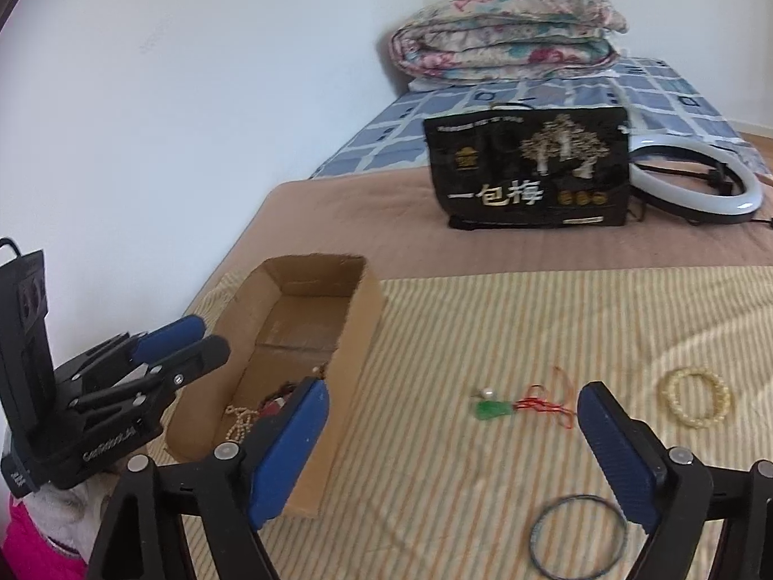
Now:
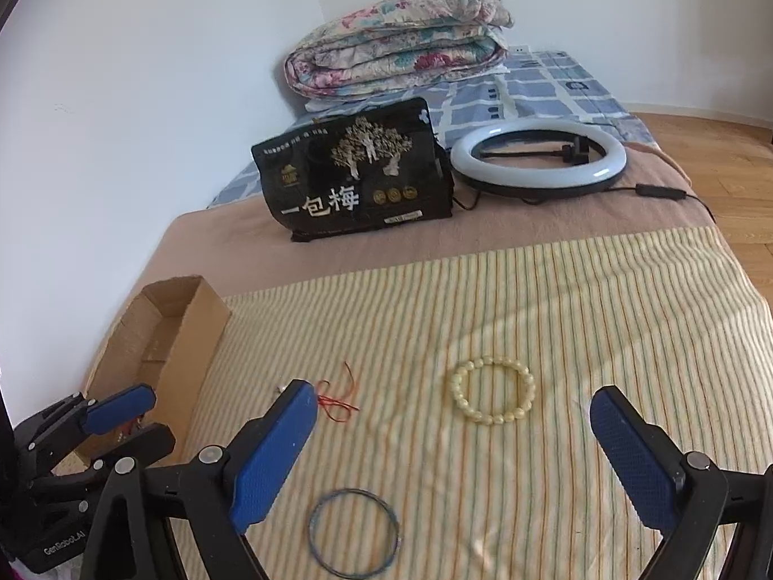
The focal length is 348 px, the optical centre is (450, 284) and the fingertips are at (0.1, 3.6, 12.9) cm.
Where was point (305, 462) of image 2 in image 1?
[523, 471]
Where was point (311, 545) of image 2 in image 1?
[531, 555]
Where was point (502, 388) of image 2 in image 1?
[703, 396]
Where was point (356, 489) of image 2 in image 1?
[585, 495]
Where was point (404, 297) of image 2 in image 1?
[606, 304]
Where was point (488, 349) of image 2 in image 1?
[689, 361]
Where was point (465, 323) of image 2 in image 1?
[667, 335]
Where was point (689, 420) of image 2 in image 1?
out of view
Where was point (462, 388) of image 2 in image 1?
[675, 395]
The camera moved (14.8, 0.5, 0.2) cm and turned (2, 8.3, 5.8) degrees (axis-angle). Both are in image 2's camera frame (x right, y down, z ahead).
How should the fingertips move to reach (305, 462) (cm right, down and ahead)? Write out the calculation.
Match in image 1: (523, 471)
Lens distortion: too large to triangulate
Depth by eye ≈ 22.8 cm
Right of the camera ≈ -11.2 cm
Down from the camera ≈ 13.8 cm
From the fingertips = (right, down, depth) - fingertips = (-11.2, 13.8, 22.8) - (0.1, 3.6, 12.9) = (-11.3, 10.2, 9.9) cm
Would closing now pinch that exact spot? no
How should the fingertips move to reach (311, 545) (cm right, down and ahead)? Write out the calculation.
Match in image 1: (531, 555)
Lens distortion: too large to triangulate
Depth by eye ≈ 17.9 cm
Right of the camera ≈ -9.8 cm
Down from the camera ≈ 18.3 cm
From the fingertips = (right, down, depth) - fingertips = (-9.8, 18.3, 17.9) - (0.1, 3.6, 12.9) = (-9.9, 14.7, 5.0) cm
Would closing now pinch that exact spot? no
